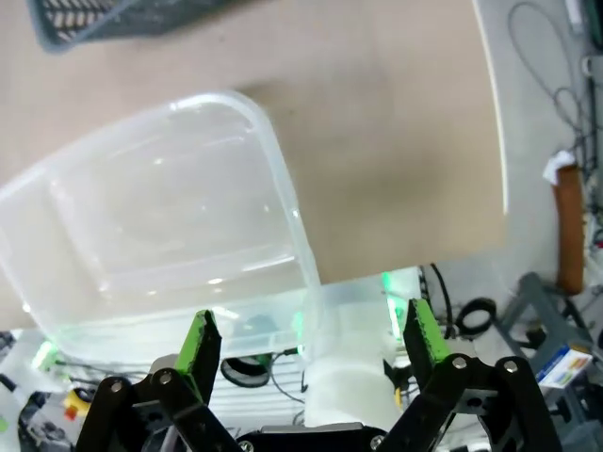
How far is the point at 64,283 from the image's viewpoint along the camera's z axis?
39.6cm

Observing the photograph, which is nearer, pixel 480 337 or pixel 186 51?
pixel 186 51

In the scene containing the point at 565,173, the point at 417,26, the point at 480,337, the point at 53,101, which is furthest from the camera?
the point at 480,337

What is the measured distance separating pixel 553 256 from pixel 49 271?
5.778 ft

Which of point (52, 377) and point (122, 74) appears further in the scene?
point (52, 377)

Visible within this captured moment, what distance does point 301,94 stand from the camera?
27.5cm

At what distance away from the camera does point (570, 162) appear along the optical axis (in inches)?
42.33

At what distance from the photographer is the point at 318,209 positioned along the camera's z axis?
0.321 m

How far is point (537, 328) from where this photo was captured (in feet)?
4.476

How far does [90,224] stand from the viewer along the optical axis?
1.141 ft

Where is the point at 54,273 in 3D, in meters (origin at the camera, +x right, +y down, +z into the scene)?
(-0.349, 0.057, 0.390)

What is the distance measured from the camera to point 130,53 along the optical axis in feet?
0.858

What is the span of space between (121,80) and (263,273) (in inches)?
9.69

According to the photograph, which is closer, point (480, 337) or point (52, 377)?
point (52, 377)

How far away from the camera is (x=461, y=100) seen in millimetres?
264

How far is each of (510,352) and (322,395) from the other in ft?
5.543

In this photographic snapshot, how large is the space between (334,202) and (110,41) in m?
0.272

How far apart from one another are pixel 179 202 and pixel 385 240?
0.685ft

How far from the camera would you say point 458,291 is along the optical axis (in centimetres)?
139.2

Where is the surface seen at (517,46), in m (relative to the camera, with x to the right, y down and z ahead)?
(0.767, -0.663, 0.914)

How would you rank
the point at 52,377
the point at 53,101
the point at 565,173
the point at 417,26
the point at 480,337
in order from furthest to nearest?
the point at 480,337 → the point at 565,173 → the point at 52,377 → the point at 53,101 → the point at 417,26

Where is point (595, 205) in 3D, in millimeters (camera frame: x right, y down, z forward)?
(1336, -124, 1137)

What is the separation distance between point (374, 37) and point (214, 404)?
2.577ft
